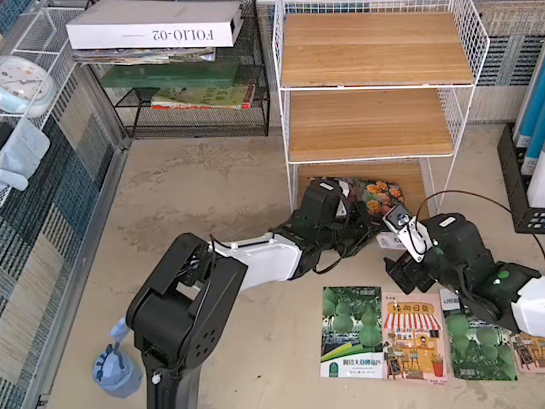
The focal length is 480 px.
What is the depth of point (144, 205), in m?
1.10
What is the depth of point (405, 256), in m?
0.78
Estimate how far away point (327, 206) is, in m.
0.78
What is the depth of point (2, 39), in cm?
84.0
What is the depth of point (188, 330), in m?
0.51
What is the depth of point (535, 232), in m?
1.01
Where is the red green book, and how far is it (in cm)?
(225, 97), 102.8 cm
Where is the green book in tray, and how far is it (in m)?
(220, 74), 1.033 m
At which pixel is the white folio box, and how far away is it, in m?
(167, 24), 0.807 m
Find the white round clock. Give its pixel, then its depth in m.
(17, 85), 0.760 m
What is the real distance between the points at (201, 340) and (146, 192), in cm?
68.3
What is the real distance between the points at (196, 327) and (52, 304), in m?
0.63
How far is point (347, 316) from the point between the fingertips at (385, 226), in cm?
18.7
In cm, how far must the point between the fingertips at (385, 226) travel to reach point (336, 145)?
19.9
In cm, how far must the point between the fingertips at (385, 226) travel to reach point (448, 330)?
22.5
